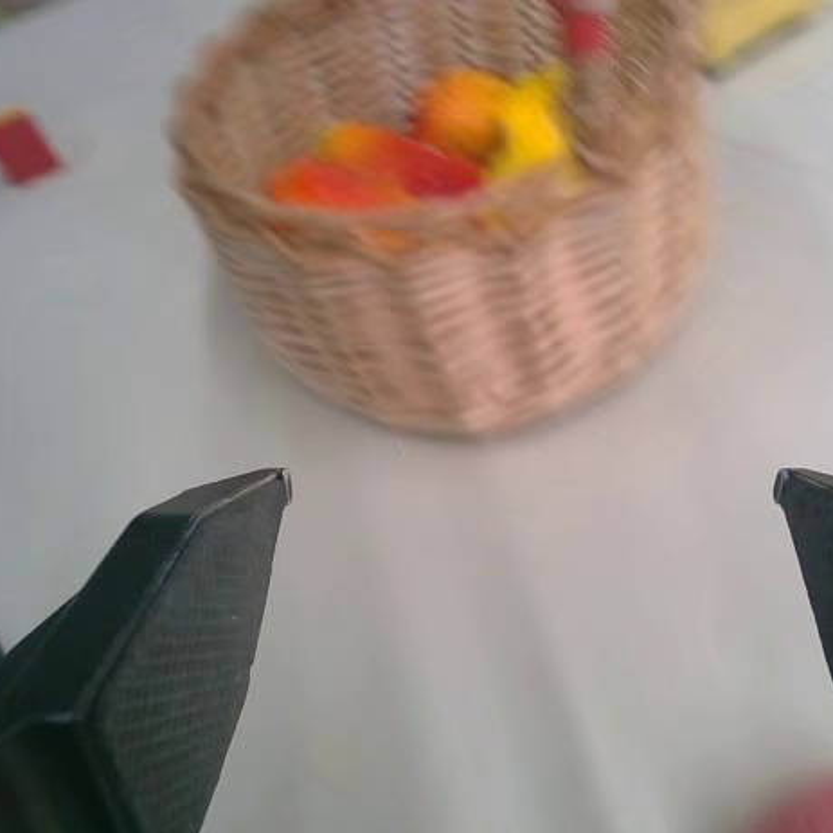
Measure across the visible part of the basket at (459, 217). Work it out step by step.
Real span: about 16.7 cm
Edge pixels: (198, 217), (706, 217)
Span in the image = 706 - 198 = 508 px
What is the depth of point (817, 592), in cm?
9.3
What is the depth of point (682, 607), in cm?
21.5
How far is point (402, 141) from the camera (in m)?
0.32
